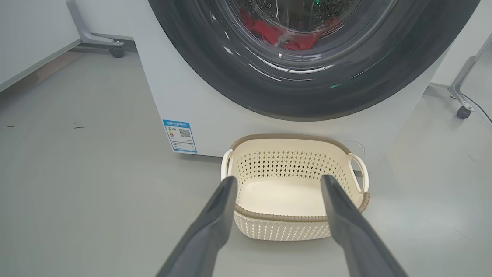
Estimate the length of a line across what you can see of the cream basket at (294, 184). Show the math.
True span: about 19.9 cm
Endpoints: (294, 134), (294, 240)
Apparent span = 240 - 134 = 106 px
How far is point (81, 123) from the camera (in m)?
0.550
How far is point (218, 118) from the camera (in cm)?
42.1
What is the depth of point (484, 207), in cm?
55.5
